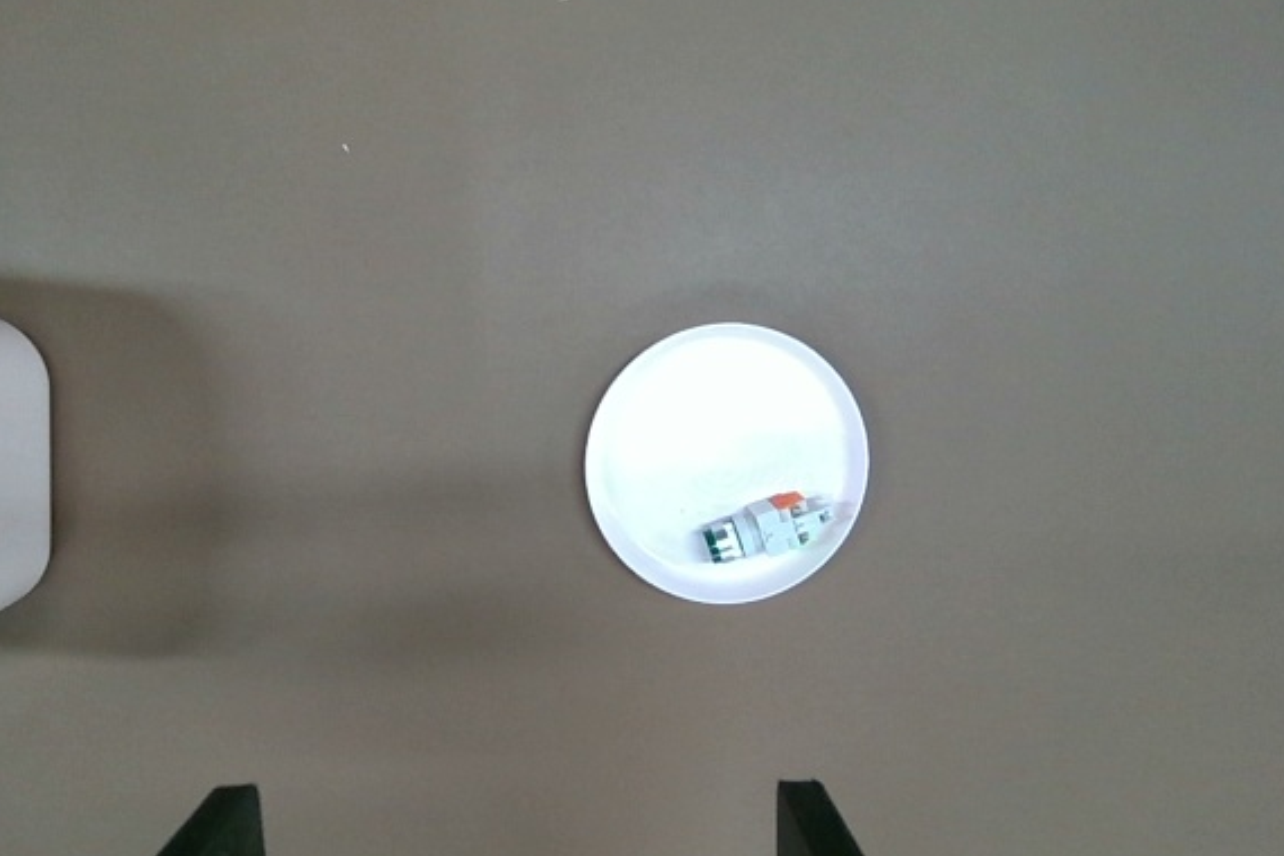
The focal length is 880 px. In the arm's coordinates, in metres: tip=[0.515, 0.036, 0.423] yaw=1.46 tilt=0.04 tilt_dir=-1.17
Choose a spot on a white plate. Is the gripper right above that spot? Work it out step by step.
White plate: pixel (728, 397)
Spot straight below the gripper: (580, 480)
Error right in the image: about 0.099 m
Error up in the image: about 0.054 m
Image right, in the arm's axes = (cos(yaw), sin(yaw)) = (cos(1.46), sin(1.46)) = (0.111, 0.994)
Image up, in the arm's axes = (-sin(yaw), cos(yaw)) = (-0.994, 0.111)
Move = error right * image right + error up * image up = 0.099 * (0.111, 0.994) + 0.054 * (-0.994, 0.111) = (-0.043, 0.104) m
New position = tip + move = (0.515, 0.036) + (-0.043, 0.104) = (0.472, 0.140) m
Length of the move = sqrt((-0.043)^2 + 0.104^2) = 0.113 m
Lined up (within 0.02 m)? 0.113 >= 0.02, so no
